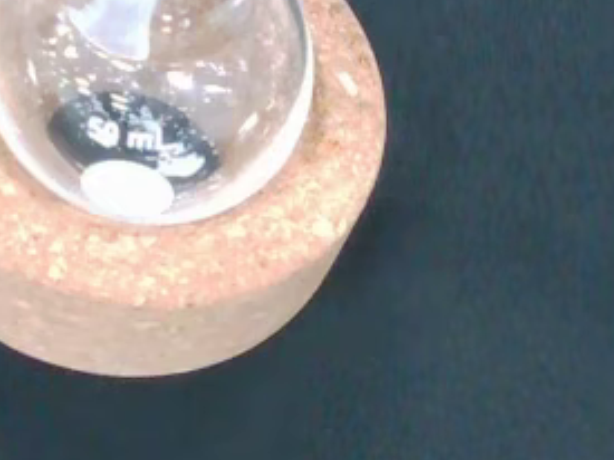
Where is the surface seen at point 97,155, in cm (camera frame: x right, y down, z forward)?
(-3.0, -1.1, 20.6)

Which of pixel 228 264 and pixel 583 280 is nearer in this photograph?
pixel 228 264

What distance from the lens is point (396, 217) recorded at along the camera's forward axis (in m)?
0.252

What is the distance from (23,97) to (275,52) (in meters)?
0.037

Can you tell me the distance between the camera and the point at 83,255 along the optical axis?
0.661 ft

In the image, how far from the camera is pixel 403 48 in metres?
0.271

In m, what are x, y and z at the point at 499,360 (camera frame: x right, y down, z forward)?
(0.035, 0.024, 0.244)

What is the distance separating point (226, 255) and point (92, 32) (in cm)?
3.7

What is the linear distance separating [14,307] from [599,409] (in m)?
0.105

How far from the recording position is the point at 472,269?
0.824ft

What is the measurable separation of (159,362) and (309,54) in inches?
2.14

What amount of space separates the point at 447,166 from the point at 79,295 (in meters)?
0.087

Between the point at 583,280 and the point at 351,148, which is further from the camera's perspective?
the point at 583,280

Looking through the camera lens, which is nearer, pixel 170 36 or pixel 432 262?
pixel 170 36

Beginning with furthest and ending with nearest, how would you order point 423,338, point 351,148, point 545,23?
point 545,23
point 423,338
point 351,148

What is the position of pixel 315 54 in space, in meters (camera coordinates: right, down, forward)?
(0.002, -0.029, 0.227)

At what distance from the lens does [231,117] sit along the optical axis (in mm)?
210

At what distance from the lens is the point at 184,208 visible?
0.208 m

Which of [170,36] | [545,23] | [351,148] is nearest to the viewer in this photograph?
[170,36]

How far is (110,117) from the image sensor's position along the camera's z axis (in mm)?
206

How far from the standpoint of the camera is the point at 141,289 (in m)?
0.202

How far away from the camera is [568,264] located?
0.842 ft

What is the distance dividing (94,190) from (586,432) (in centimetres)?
9.8
